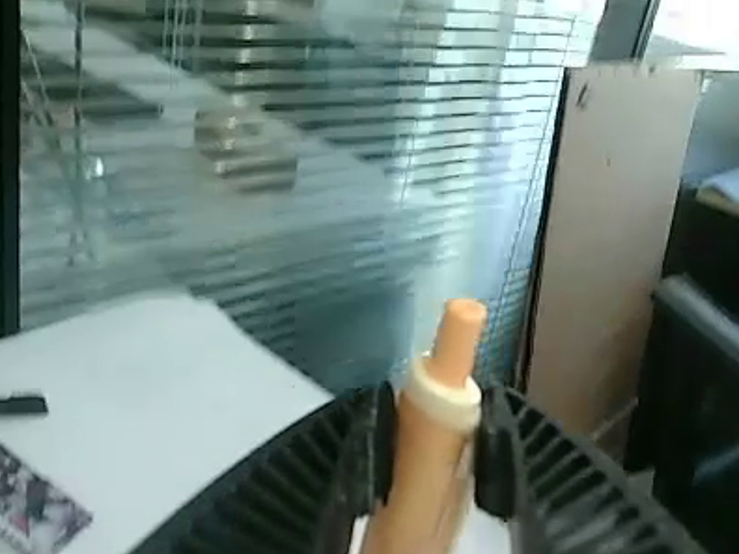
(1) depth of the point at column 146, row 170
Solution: I'd estimate 80 cm.
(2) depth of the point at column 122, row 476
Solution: I'd estimate 61 cm.
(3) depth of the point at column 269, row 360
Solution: I'd estimate 76 cm.
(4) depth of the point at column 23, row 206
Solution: I'd estimate 73 cm.
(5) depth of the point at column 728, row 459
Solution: I'd estimate 61 cm.
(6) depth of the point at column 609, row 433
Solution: I'd estimate 147 cm.
